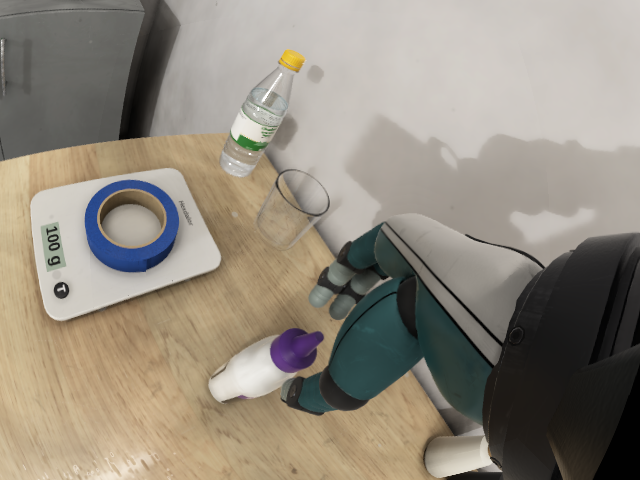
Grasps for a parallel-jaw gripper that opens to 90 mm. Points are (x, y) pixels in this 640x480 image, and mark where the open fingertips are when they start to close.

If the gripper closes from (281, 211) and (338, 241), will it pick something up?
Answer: No

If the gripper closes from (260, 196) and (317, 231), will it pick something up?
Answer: Yes

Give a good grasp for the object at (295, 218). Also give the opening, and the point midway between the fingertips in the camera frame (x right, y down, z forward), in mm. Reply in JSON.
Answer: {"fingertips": [[267, 185], [319, 224]], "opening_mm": 90, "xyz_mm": [-36, -48, 399]}

